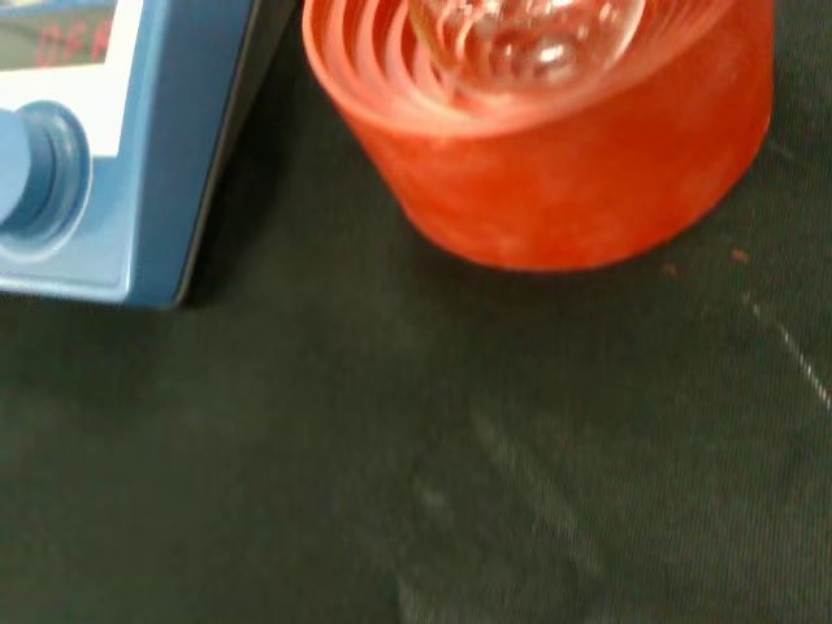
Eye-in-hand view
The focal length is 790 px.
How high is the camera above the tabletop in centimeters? 14.9cm
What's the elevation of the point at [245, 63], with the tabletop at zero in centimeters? 2.4cm
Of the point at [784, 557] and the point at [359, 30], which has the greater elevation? the point at [359, 30]
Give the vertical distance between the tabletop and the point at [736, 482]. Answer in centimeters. 0.0cm
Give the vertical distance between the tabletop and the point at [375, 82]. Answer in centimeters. 3.9cm
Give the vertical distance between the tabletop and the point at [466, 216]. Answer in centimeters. 1.9cm
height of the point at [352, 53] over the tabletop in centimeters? 3.9cm
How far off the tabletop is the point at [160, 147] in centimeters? 3.4cm
